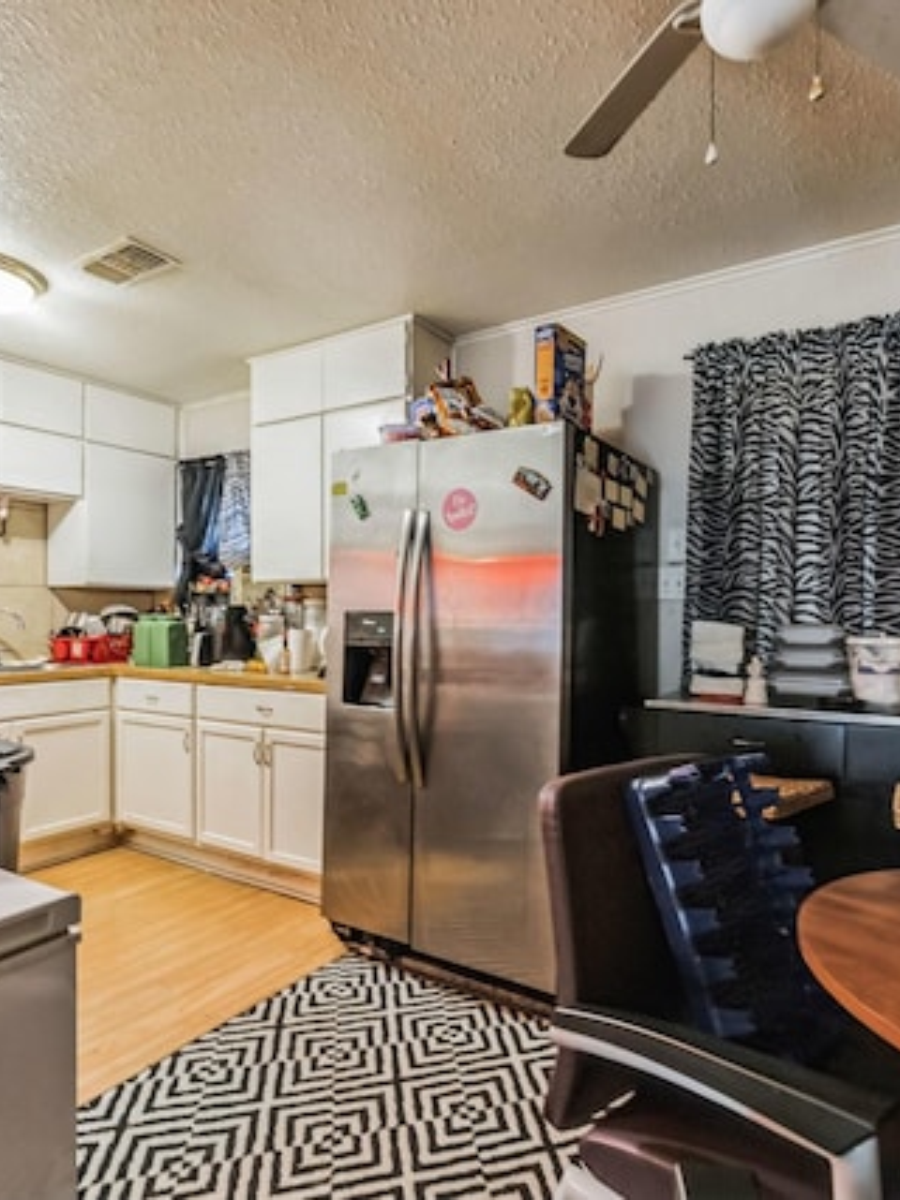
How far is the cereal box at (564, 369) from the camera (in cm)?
251.4
